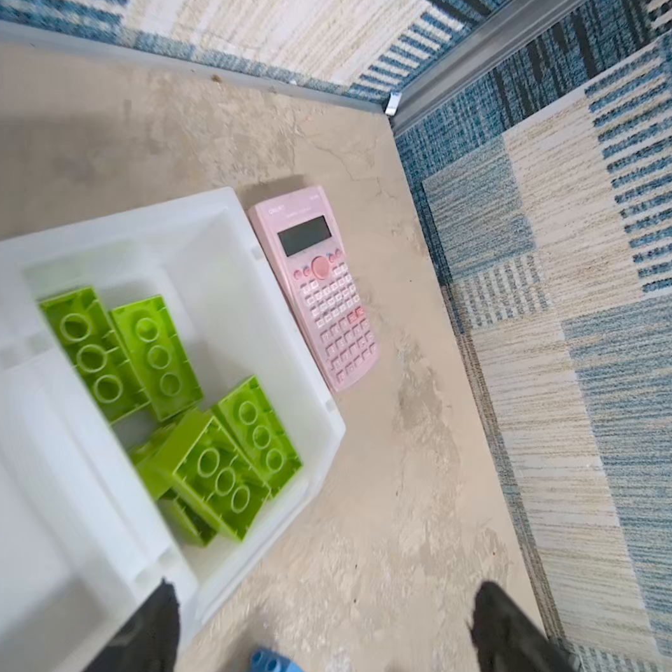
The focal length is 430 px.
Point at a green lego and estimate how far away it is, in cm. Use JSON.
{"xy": [245, 415], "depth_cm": 25.6}
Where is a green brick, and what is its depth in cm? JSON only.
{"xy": [220, 487], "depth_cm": 22.2}
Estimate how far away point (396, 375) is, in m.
0.42
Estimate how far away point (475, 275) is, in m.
0.56
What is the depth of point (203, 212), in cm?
20.9
